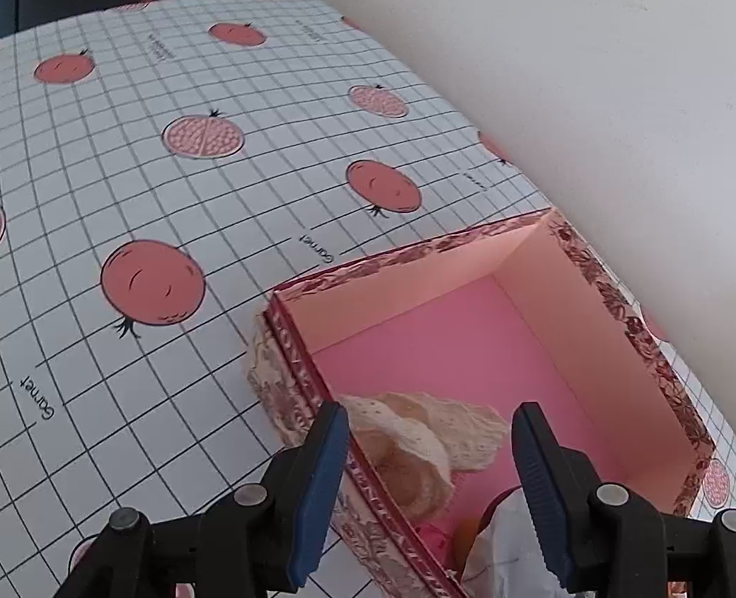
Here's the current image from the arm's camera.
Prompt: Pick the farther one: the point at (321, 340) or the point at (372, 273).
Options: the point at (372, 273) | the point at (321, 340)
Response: the point at (321, 340)

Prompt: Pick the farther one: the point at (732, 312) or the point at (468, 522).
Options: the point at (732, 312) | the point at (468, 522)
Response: the point at (732, 312)

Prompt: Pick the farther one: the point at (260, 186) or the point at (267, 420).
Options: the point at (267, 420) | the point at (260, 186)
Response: the point at (260, 186)

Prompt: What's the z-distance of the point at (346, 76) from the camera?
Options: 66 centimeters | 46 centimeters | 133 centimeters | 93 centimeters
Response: 46 centimeters

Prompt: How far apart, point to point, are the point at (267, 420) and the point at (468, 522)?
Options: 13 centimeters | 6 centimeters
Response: 13 centimeters

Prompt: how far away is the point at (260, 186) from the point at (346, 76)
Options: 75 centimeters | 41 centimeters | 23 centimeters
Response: 23 centimeters

